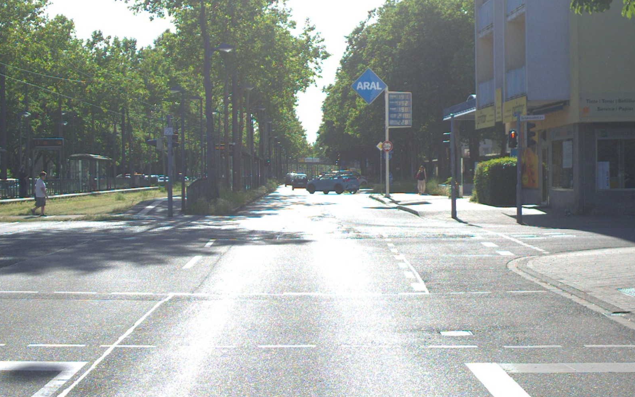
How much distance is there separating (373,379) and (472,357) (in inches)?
58.5

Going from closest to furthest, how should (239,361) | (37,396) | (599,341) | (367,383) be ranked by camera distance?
(37,396) < (367,383) < (239,361) < (599,341)

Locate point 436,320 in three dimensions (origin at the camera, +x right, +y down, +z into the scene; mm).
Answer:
(1229, 1246, 14098)

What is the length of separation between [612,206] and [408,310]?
104 feet

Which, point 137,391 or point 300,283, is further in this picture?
point 300,283

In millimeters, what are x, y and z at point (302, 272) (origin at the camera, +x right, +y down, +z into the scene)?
(-223, 1106, 20588)

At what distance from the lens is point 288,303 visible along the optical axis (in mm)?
15949

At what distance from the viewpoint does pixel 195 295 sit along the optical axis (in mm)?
16992

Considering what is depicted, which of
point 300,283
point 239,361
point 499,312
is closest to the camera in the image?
point 239,361

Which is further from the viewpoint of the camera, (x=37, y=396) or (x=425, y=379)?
(x=425, y=379)

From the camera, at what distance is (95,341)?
12.4 m

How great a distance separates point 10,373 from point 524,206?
4395 centimetres

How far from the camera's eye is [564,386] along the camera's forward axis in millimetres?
9839

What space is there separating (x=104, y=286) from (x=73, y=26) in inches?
2438

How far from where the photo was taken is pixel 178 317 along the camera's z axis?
1442 cm

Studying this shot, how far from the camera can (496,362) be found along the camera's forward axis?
36.4 feet

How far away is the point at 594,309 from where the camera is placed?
15204 millimetres

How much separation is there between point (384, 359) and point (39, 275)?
9.73m

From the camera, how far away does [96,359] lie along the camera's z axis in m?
11.2

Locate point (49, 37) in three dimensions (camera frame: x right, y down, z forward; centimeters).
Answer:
(-1353, -804, 6927)

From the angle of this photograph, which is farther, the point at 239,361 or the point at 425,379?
the point at 239,361

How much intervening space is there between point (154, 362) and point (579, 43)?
3653 centimetres

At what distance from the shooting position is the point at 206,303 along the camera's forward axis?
15.9m
